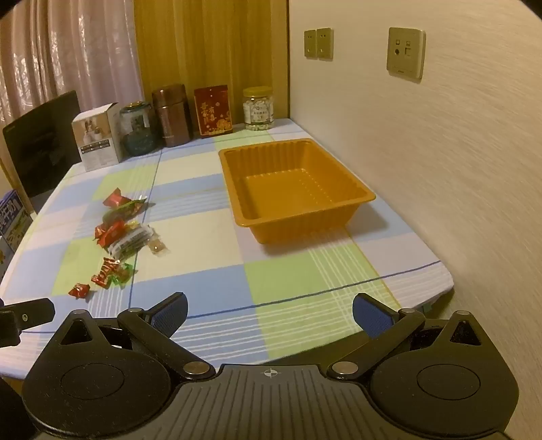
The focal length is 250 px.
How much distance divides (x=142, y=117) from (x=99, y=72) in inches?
42.65

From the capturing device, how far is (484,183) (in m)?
0.236

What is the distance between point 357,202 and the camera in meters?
0.350

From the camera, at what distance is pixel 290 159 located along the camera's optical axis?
554 millimetres

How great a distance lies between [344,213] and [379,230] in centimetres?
7.8

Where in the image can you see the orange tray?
(295,190)

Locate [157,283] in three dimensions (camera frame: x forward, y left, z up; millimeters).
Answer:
(339, 163, -71)

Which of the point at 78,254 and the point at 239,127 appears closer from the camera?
the point at 78,254

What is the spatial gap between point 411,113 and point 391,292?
28.7 cm

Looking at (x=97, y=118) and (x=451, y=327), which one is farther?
(x=97, y=118)

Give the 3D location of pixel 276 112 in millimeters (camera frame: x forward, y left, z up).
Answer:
(855, -26, 448)

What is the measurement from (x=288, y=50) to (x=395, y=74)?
543mm

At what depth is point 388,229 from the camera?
40.1 cm

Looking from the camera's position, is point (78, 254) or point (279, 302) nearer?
point (279, 302)

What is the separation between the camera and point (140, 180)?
1.916 ft

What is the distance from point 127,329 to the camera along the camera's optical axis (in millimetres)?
71

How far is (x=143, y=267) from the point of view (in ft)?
1.186

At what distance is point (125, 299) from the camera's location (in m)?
0.317
